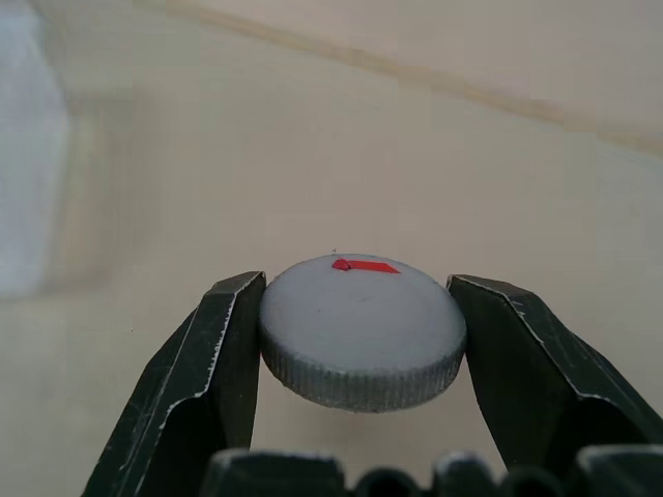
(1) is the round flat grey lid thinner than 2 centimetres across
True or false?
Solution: false
